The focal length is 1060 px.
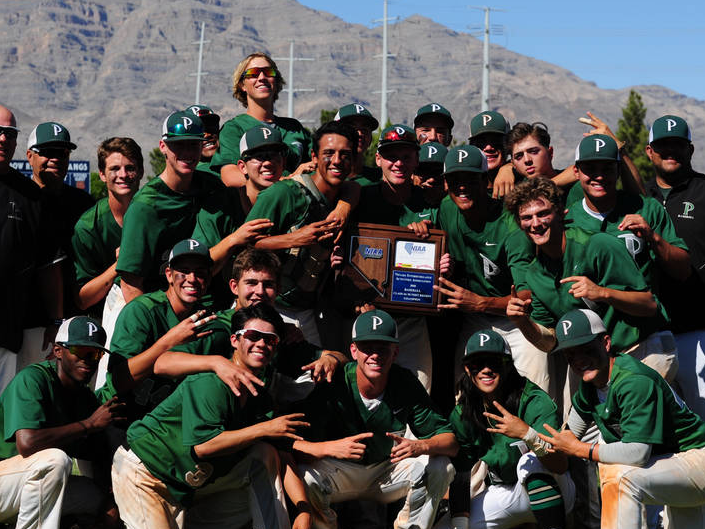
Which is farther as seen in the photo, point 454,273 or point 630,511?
point 454,273

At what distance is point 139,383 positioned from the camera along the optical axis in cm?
614

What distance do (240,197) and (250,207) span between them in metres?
0.14

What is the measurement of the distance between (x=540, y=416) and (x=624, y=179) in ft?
6.29

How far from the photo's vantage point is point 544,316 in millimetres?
6440

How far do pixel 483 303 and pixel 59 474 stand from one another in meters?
2.70

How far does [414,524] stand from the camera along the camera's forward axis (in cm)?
605

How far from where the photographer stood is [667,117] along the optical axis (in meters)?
6.60

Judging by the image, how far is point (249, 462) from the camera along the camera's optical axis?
591cm

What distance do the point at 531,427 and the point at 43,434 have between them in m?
2.67

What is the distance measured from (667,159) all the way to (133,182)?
3.48 m

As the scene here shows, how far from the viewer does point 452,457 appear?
6.19 m

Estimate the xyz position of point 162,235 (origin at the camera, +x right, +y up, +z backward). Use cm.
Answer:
(-116, 18, -654)

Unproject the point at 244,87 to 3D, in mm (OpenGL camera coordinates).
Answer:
(-795, 1303, -7859)

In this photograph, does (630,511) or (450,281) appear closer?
(630,511)

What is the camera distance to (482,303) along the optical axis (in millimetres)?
6600

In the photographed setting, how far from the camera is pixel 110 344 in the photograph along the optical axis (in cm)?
629

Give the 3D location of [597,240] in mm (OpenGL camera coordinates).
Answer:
(1407, 138, -6076)

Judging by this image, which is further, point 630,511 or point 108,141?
point 108,141

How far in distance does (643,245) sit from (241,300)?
2381mm

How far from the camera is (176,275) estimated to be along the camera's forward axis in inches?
240
